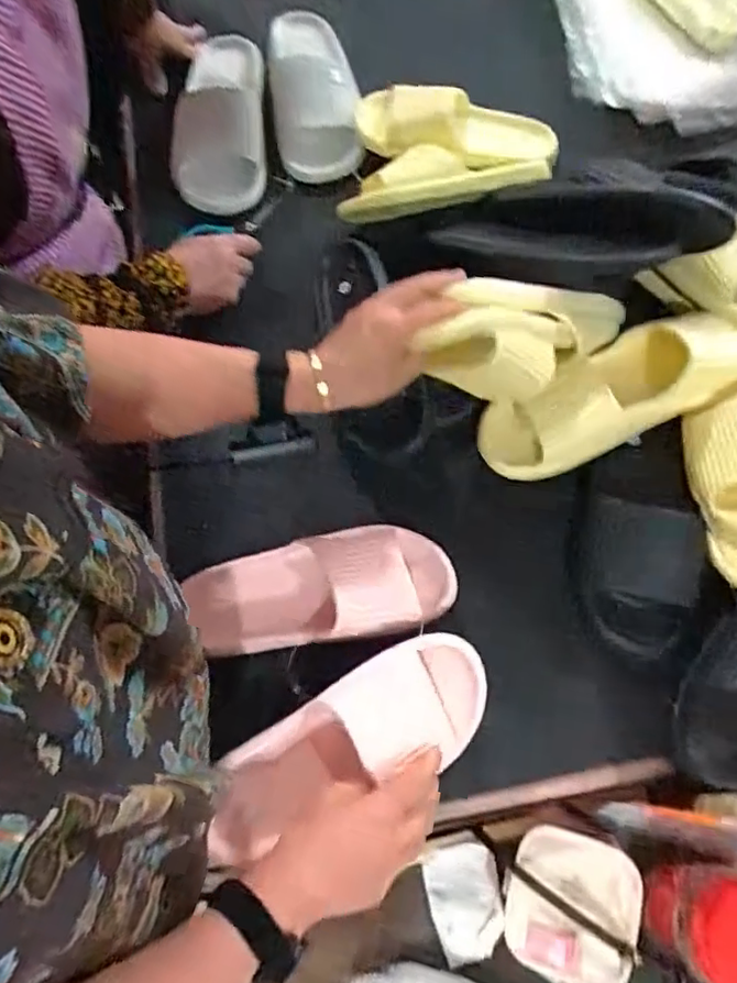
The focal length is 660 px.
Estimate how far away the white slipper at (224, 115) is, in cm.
82.4
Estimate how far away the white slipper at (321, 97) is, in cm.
86.5
